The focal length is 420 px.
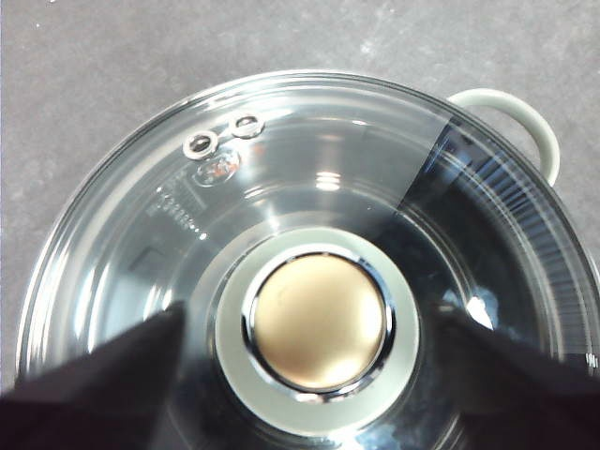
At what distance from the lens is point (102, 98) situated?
0.37 metres

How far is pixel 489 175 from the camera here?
0.18m

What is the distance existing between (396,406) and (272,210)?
0.10 m

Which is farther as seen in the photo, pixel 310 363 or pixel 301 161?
pixel 301 161

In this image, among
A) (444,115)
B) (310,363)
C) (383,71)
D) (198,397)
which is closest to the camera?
(310,363)

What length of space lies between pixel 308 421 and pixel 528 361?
6.4cm

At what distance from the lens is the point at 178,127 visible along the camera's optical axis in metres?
0.19

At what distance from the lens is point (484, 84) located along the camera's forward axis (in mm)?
367

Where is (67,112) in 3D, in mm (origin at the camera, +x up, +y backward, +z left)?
(97, -368, 205)

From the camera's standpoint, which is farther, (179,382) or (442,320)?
(179,382)

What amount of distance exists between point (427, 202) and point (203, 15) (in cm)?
30.8

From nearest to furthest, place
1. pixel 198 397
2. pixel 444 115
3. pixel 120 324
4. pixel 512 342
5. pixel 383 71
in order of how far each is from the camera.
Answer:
pixel 512 342 → pixel 198 397 → pixel 120 324 → pixel 444 115 → pixel 383 71

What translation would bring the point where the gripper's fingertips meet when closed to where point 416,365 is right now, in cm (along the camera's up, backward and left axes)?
(-1.7, -0.2, -3.5)

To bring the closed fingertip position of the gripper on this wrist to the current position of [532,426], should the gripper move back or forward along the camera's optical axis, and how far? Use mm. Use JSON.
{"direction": "back", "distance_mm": 49}

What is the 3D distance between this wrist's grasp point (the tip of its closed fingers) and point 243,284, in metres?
0.02

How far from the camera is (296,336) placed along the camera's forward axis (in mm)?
124

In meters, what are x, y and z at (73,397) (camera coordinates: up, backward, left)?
(-0.032, -0.079, 0.043)

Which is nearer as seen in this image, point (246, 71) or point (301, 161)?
point (301, 161)

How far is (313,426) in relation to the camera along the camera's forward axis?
0.12 metres

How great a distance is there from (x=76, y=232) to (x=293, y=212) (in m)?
0.09

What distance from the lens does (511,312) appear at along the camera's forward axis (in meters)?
0.18

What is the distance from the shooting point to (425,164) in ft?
0.63

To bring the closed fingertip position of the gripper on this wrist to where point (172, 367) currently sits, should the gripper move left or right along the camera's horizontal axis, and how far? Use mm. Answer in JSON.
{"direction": "left", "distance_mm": 38}

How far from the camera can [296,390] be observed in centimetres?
12.3

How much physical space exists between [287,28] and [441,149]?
0.834 ft

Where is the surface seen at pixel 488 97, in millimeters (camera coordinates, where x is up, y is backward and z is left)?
(71, -239, -102)

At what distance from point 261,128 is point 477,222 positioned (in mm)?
105
